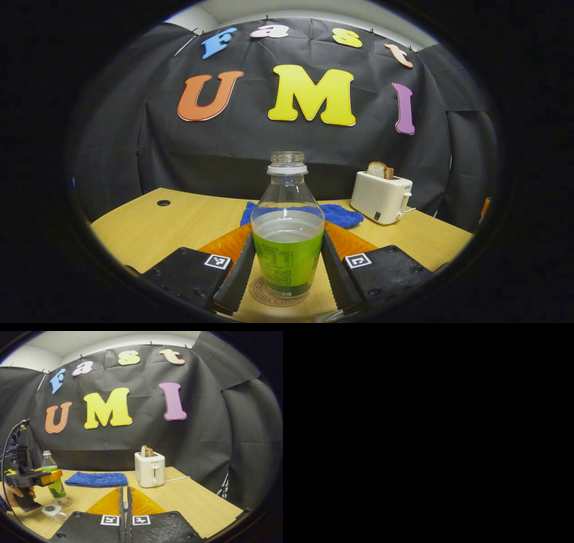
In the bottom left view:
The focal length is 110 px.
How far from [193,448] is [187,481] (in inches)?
10.68

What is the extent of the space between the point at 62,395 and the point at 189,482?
124.4cm

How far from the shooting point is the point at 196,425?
625mm

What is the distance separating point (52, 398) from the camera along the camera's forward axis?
0.732 m

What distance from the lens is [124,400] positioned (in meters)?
0.694

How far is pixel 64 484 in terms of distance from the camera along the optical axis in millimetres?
416

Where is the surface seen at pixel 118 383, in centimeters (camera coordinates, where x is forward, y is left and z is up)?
(72.2, 16.8, 47.9)

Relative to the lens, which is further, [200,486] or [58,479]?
[200,486]

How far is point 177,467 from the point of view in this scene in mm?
673

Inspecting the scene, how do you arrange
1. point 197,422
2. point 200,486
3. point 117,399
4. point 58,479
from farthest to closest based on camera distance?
point 117,399 → point 197,422 → point 200,486 → point 58,479

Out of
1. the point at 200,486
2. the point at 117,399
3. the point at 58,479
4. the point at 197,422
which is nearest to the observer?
the point at 58,479

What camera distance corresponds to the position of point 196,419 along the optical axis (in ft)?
2.041

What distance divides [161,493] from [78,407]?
857mm

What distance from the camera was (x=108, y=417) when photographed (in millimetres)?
692

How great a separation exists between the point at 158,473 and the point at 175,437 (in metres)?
0.315

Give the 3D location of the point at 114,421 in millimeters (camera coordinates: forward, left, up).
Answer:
(685, 175, 119)

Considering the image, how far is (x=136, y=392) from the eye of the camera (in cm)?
69.5

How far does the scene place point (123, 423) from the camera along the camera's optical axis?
26.78 inches

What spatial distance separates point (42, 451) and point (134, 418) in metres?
0.918

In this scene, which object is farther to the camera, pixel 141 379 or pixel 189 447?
pixel 141 379

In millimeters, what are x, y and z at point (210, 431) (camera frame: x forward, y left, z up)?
(603, -474, 49)

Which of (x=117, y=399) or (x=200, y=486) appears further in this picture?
(x=117, y=399)

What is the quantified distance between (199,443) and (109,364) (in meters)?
1.077
